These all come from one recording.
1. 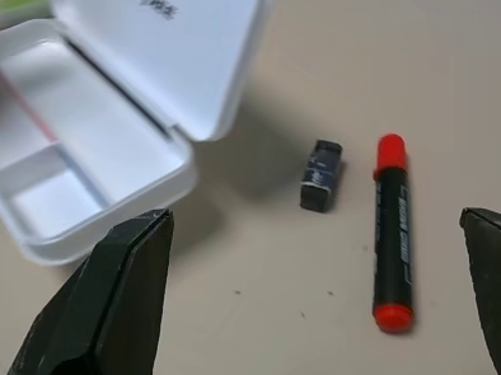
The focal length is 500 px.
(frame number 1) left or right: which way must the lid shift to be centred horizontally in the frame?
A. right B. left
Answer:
A.
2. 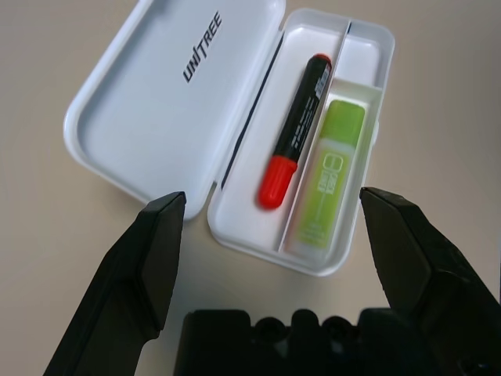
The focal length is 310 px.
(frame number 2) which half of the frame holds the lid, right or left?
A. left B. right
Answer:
A.
